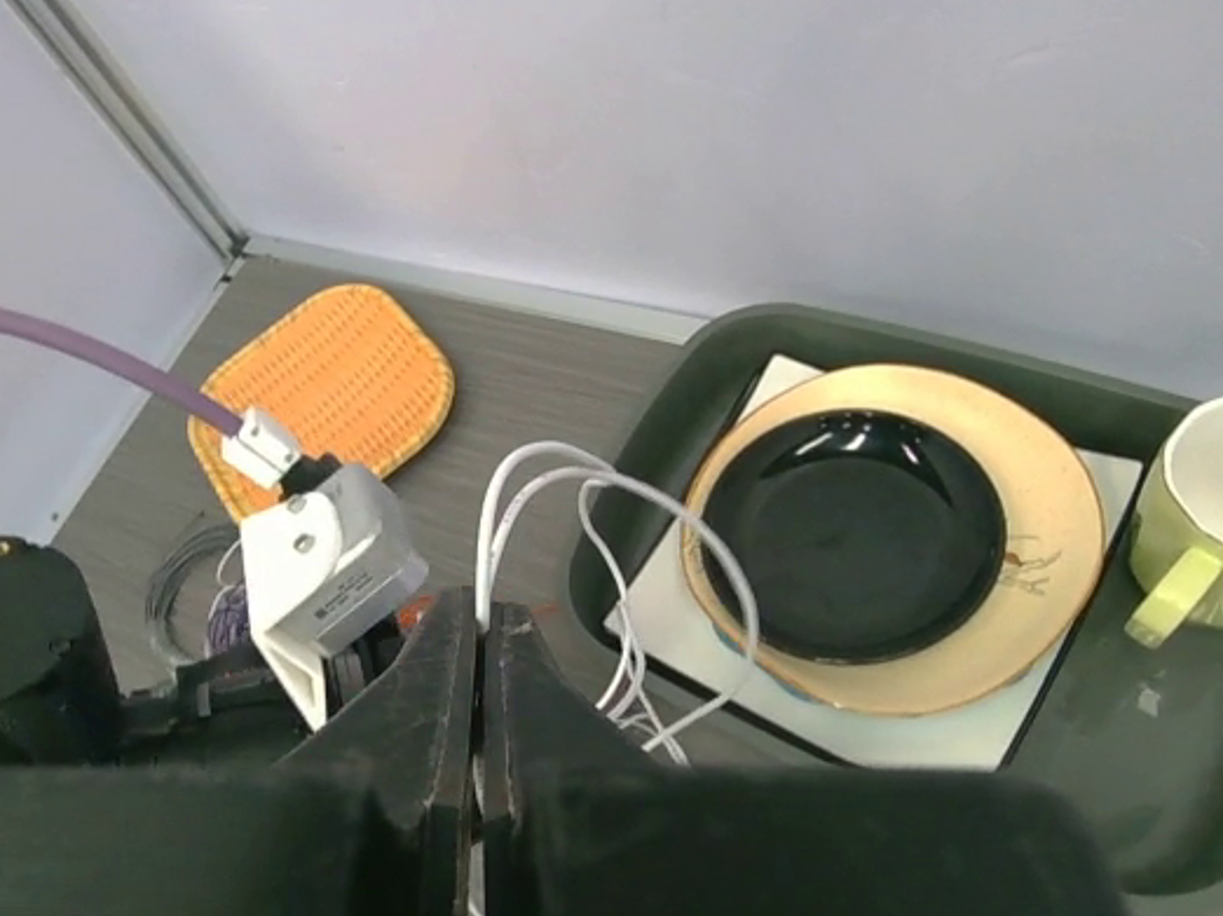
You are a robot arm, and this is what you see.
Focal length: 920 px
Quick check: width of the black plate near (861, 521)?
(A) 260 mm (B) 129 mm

(B) 129 mm

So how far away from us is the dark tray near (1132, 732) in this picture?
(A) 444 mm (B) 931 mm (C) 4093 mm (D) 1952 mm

(A) 444 mm

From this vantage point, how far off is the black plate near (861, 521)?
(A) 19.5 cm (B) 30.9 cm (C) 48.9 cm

(C) 48.9 cm

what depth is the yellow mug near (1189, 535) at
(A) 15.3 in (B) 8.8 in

(A) 15.3 in

